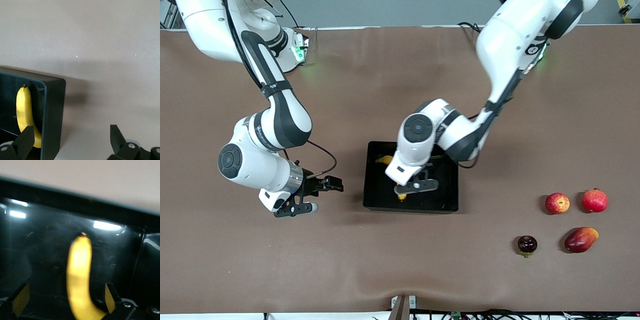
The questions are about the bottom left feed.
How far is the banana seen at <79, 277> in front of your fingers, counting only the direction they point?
46 millimeters
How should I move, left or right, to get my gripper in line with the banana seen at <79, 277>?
right
